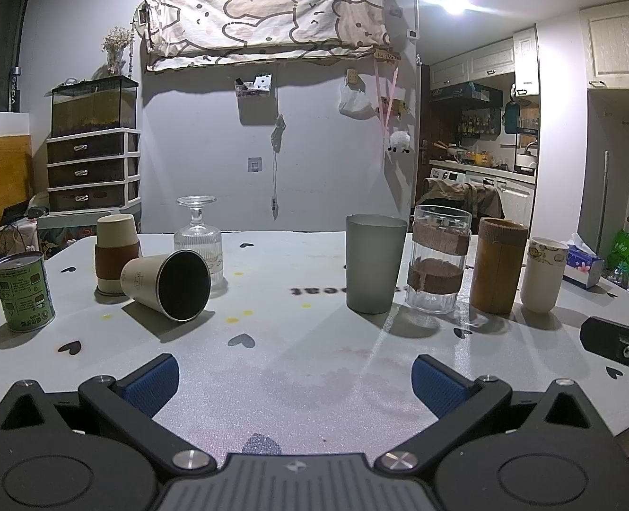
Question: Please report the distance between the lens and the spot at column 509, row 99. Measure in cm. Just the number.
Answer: 262.0

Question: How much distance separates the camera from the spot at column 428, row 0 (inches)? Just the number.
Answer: 65.8

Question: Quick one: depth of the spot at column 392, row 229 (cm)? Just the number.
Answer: 39.0

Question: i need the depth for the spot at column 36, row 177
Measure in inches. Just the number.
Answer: 45.3

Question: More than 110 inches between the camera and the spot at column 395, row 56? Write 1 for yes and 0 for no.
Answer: 0

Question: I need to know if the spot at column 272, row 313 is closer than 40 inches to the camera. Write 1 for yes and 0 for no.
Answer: 1

